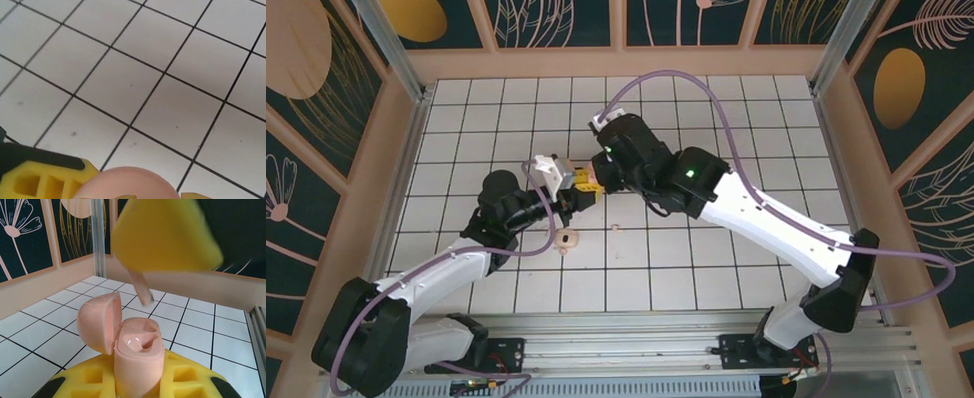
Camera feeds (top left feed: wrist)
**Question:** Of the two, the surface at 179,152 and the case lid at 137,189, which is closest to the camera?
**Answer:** The case lid at 137,189

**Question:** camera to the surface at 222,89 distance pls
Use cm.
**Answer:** 43.4 centimetres

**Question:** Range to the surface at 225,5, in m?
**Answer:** 0.502 metres

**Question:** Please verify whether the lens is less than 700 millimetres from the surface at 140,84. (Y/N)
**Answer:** Y

